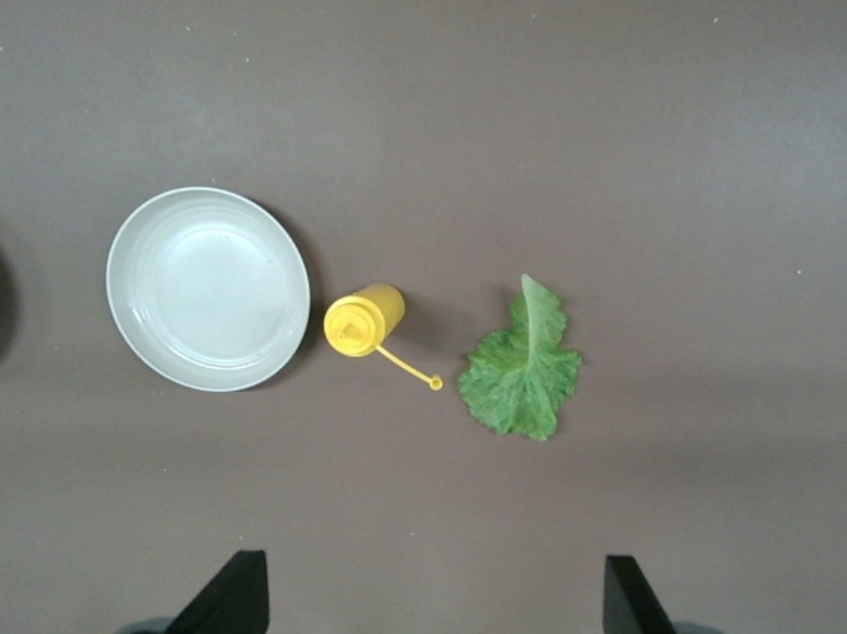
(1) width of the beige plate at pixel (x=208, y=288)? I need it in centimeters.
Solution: About 19.9cm.
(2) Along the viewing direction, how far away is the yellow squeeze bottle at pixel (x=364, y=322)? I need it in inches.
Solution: About 17.0in.
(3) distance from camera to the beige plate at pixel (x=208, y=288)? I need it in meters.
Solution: About 0.573m.
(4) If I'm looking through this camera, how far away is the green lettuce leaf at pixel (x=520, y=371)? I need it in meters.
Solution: About 0.574m.
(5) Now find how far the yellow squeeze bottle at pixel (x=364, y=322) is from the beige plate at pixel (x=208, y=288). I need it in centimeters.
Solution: About 23.6cm.
